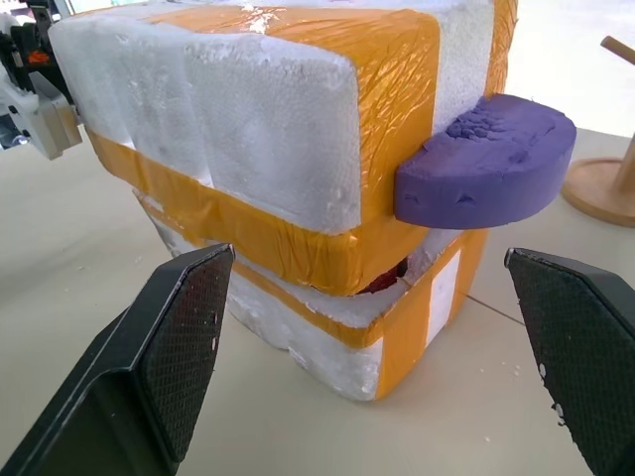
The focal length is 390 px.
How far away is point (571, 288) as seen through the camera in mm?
76

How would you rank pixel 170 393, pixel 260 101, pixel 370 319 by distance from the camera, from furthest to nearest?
pixel 370 319, pixel 260 101, pixel 170 393

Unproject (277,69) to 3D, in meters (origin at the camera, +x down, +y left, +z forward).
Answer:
(-0.045, 0.009, 0.105)

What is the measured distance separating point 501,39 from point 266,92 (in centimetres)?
10.3

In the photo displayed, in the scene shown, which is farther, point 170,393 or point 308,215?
point 308,215

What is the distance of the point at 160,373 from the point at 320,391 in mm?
233

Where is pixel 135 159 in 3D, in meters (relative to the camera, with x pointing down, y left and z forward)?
(-0.046, 0.102, 0.225)

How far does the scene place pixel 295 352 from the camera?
268mm

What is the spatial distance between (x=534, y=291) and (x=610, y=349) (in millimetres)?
26

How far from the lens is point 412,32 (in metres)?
0.11

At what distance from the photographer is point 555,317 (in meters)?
0.08

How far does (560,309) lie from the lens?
79 mm

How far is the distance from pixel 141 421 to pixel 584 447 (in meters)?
0.08

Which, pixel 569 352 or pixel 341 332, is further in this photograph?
pixel 341 332

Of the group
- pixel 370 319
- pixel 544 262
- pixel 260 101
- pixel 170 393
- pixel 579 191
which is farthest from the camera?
pixel 579 191

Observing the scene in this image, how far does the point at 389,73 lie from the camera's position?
4.21 inches

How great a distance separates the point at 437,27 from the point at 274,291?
155 millimetres

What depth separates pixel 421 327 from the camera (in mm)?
246

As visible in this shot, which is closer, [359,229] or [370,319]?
[359,229]

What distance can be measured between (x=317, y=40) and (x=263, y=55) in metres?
0.01

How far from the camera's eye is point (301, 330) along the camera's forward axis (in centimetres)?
23.6

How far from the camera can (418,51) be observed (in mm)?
113

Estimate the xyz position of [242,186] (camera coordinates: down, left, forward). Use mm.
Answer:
(-20, 28, 156)
